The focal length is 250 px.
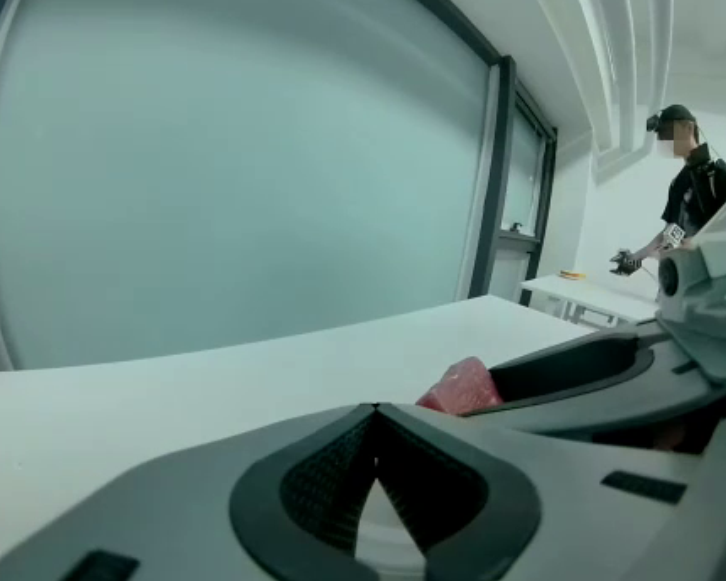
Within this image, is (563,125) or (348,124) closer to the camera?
(348,124)

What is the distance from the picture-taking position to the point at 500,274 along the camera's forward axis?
142.7 centimetres

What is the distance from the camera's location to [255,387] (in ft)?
0.70

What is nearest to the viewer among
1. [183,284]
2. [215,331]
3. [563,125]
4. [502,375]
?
[502,375]

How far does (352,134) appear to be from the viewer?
62.1 centimetres

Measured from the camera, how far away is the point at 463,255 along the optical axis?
1.11 m

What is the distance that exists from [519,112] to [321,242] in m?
1.40

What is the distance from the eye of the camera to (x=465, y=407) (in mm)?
115

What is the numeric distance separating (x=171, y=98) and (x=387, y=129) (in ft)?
1.85

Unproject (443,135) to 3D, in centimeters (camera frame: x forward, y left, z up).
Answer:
(82.5, -29.2, 57.1)

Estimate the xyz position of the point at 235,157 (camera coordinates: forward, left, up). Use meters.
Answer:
(0.478, 0.275, 0.282)

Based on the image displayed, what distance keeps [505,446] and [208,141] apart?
62.4cm

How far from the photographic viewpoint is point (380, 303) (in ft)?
2.86

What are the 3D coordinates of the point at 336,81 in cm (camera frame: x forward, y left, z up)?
(54.6, 7.2, 53.8)

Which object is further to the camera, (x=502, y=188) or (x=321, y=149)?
(x=502, y=188)

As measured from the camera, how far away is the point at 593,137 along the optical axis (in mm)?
1193

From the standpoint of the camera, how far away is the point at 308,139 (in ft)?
1.83

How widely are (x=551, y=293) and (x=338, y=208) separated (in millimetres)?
763

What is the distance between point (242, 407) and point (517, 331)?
0.42 meters

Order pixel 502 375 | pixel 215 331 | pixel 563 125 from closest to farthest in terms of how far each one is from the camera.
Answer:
pixel 502 375 < pixel 215 331 < pixel 563 125

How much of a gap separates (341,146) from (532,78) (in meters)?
1.19

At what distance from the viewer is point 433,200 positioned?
2.911 ft

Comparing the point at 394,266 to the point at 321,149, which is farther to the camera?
the point at 394,266
